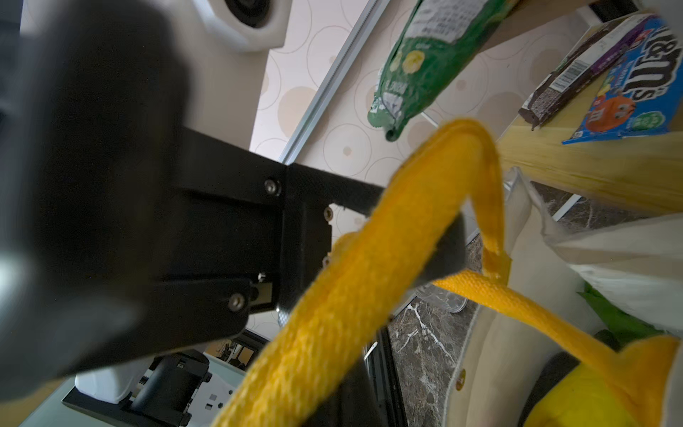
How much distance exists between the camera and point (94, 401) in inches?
9.43

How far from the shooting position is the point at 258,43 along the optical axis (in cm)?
10.0

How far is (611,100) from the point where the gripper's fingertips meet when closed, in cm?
30.5

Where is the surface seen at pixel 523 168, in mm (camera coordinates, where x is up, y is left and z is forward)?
(48, -218, 285)

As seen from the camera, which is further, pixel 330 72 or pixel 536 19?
pixel 330 72

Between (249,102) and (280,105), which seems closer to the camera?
(249,102)

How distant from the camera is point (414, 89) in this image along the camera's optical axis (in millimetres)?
116

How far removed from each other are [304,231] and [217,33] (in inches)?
3.12

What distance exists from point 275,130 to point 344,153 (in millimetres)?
152

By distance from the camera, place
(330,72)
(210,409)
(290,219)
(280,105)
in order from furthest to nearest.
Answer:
(280,105) → (330,72) → (210,409) → (290,219)

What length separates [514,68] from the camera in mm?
453

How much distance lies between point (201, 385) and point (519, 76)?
2.406 feet

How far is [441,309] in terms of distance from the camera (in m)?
0.489

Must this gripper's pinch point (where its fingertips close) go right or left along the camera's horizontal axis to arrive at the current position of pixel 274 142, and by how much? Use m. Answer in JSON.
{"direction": "left", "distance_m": 0.142}

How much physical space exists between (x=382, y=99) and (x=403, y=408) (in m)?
0.515

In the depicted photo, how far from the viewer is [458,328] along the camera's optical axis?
437 millimetres

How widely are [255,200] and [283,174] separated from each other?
18 mm

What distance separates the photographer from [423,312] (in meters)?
0.527

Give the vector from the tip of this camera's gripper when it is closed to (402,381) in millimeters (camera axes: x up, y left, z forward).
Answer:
(-269, -124, 386)

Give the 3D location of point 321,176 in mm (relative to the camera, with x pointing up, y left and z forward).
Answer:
(13, 8, 95)

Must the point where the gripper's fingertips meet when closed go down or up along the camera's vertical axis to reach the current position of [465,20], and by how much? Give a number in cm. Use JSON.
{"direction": "up", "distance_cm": 12.9}

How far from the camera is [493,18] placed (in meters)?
0.104

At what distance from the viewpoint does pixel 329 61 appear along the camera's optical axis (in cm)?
45.1

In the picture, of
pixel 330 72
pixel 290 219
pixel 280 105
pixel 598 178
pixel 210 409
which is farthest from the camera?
pixel 280 105

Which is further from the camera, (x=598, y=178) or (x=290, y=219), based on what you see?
(x=598, y=178)

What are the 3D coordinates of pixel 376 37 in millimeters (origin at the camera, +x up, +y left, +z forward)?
(298, -64, 436)
